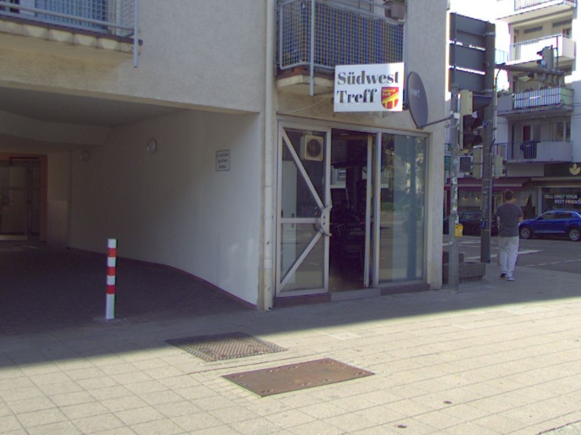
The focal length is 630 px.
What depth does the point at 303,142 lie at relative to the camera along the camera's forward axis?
9201 mm

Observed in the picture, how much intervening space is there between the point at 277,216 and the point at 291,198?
0.43 metres

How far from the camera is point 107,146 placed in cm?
1283

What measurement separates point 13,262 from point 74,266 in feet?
4.13

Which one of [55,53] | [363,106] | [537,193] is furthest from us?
[537,193]

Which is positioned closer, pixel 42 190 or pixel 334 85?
pixel 334 85

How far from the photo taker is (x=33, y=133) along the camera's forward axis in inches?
465

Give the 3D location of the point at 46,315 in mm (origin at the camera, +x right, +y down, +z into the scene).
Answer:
(-2870, 1110, 7394)

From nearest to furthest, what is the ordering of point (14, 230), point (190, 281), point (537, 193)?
point (190, 281) → point (14, 230) → point (537, 193)

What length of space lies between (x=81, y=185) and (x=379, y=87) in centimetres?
817

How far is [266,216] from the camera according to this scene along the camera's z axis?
8627 millimetres

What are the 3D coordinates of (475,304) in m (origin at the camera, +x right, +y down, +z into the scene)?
(2.72, 1.23, 9.37)

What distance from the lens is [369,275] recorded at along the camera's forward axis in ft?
33.8

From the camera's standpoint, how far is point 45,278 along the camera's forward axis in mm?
9111

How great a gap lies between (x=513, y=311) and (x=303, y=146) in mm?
3703

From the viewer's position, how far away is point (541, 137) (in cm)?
3756

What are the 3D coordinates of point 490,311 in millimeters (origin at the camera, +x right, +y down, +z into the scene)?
(2774, 1259, 8873)

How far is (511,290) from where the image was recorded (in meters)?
11.0

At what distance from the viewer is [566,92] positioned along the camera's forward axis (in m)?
34.6

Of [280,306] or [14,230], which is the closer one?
[280,306]

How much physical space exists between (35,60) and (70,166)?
8156 millimetres

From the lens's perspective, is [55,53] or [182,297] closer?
[55,53]

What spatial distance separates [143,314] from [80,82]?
2.78 meters
